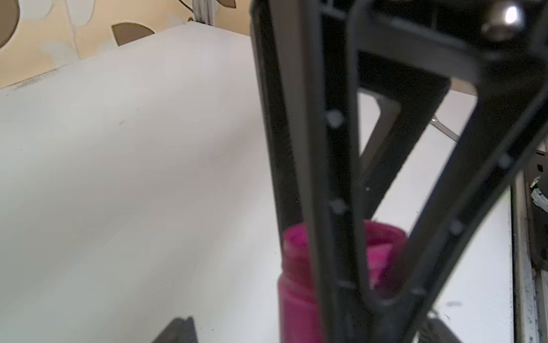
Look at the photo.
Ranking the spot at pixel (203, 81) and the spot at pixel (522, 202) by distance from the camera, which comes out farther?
spot at pixel (203, 81)

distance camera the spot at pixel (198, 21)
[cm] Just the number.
84.0

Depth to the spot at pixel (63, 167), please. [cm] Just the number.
39.9

